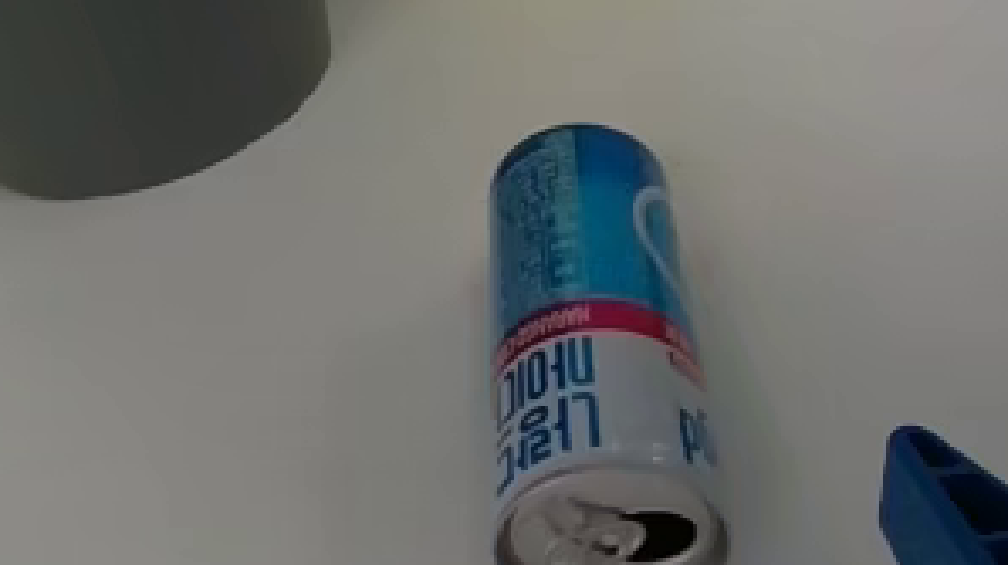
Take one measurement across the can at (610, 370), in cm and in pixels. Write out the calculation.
Physical size ≈ 4.9 cm
Opposite edges: (496, 372), (702, 369)
Size in pixels = √((702 − 496)² + (372 − 369)²) = 206 px
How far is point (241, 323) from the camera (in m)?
0.42
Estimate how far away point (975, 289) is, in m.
0.36
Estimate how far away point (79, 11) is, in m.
0.46
